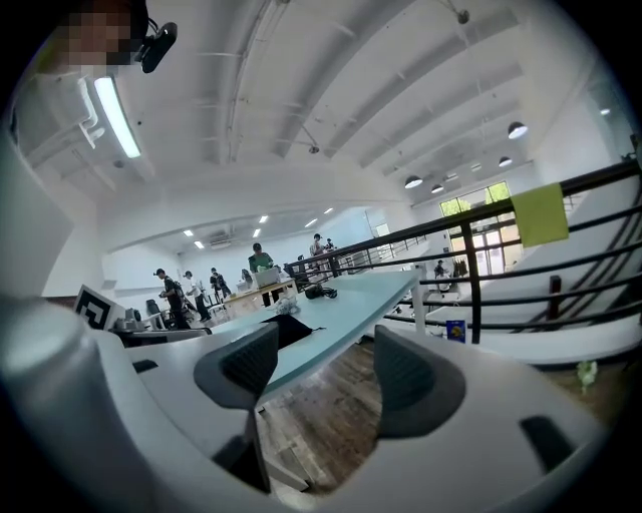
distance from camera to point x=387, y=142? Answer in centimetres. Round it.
The depth is 370 centimetres.

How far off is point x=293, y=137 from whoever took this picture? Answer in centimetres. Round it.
Looks like 268 centimetres.

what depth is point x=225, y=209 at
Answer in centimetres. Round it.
Its depth is about 250 centimetres.

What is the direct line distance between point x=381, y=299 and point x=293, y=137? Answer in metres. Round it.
It's about 3.41 metres.

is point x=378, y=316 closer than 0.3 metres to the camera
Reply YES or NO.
NO

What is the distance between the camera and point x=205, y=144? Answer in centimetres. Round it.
Around 196 centimetres.

